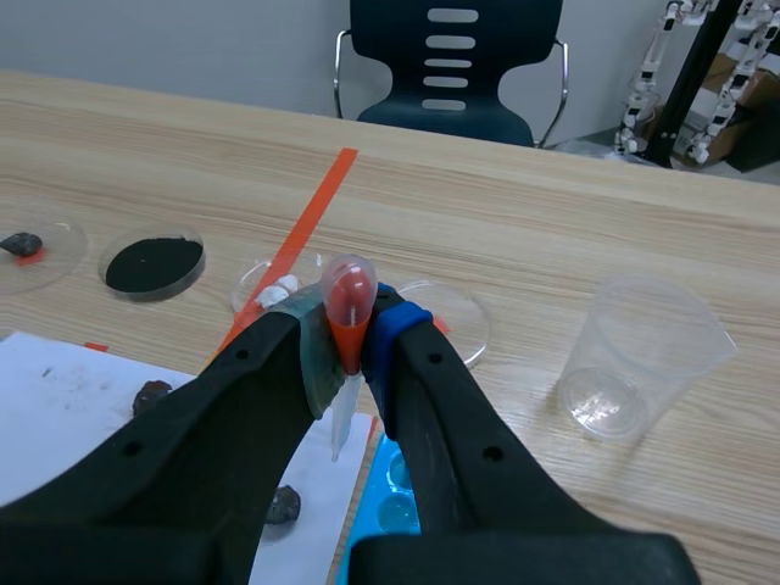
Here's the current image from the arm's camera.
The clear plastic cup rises 9.4 cm from the table.
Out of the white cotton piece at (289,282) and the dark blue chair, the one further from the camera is the dark blue chair.
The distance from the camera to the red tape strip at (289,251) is 44.0 cm.
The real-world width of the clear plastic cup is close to 7.0 cm.
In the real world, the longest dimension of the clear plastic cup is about 11.2 cm.
